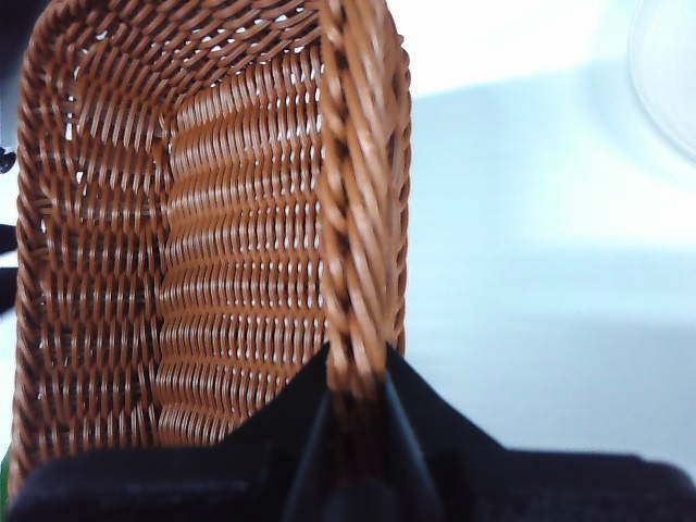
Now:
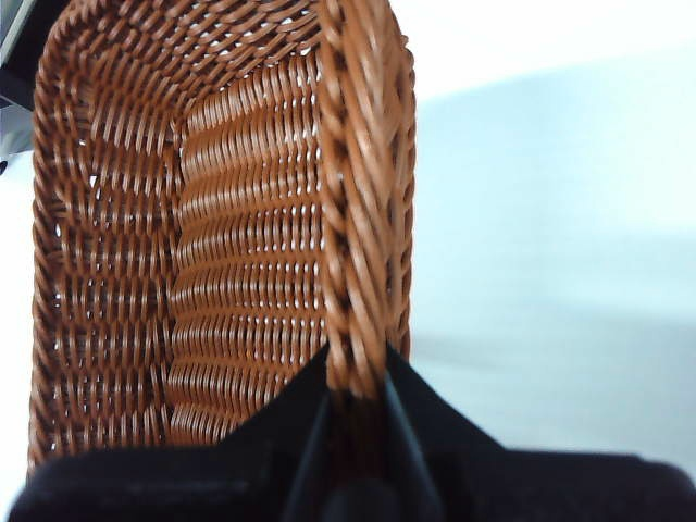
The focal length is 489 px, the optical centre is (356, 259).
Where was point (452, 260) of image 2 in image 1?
hidden
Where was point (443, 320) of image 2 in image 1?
hidden
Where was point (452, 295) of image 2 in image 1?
hidden
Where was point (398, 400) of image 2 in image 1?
on the gripper
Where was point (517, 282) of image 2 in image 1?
hidden
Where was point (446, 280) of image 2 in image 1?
hidden
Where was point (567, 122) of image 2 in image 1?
[430, 138]
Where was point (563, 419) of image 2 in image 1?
hidden
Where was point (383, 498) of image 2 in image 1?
on the gripper
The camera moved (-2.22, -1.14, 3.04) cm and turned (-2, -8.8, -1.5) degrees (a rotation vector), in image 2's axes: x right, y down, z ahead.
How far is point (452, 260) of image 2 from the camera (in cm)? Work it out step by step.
In image 1: hidden, so can't triangulate
Depth by eye ≈ 31.6 cm
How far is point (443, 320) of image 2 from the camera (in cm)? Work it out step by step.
In image 1: hidden, so can't triangulate
Depth by eye ≈ 30.5 cm
